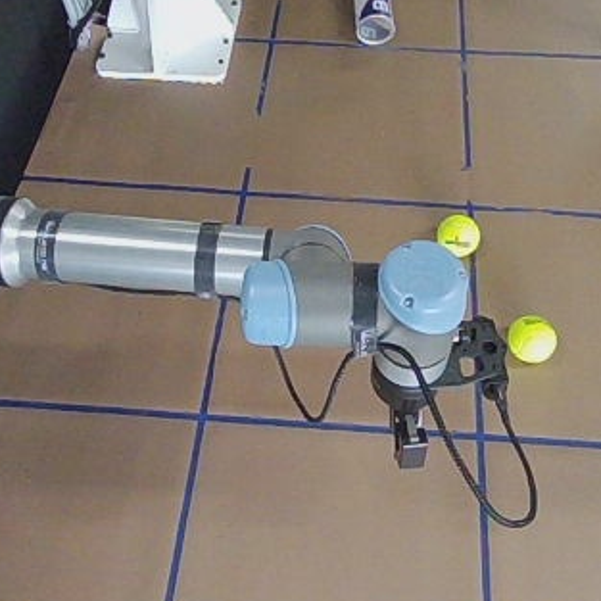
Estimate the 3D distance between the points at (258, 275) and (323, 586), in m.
0.507
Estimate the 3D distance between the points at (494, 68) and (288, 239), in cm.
86.2
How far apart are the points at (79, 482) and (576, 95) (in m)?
1.109
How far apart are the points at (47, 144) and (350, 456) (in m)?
0.799
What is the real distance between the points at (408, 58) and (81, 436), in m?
0.931
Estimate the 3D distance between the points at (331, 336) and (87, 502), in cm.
55.5
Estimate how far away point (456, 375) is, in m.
0.700
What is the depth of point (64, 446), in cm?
99.8
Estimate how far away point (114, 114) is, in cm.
136.1
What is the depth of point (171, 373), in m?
1.060
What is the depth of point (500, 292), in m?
1.138
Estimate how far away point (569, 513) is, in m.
0.947
